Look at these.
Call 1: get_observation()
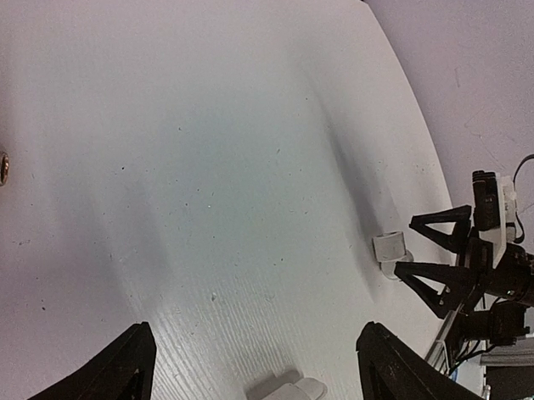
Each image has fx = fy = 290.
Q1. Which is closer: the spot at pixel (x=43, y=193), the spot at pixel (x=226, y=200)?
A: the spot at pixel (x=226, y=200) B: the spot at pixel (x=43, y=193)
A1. B

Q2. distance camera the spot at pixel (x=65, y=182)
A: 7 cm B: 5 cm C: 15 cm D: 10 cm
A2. C

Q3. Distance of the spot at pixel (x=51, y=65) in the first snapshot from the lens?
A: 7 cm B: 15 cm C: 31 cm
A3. B

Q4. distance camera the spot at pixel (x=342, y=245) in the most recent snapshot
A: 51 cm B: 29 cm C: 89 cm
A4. B

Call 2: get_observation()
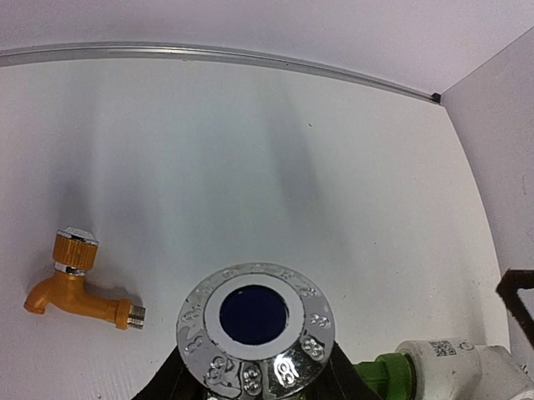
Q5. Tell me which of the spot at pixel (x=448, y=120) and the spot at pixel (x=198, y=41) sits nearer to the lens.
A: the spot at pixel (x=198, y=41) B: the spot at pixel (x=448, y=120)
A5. A

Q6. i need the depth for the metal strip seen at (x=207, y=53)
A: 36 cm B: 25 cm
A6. A

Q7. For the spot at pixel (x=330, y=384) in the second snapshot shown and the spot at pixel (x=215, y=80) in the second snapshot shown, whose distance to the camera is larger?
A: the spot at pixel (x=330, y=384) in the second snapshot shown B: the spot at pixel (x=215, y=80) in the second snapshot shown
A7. B

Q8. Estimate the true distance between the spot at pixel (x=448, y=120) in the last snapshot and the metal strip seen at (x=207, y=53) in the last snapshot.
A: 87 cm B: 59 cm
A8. B

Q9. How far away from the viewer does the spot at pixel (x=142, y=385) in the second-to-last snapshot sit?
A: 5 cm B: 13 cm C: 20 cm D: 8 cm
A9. D

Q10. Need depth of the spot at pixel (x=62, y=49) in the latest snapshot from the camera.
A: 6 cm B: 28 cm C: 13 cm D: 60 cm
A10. B

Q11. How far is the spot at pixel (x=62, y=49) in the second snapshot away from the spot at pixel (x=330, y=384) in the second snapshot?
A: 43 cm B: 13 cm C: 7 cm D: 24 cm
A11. A

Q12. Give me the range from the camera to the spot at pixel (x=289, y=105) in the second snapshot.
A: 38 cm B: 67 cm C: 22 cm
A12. A

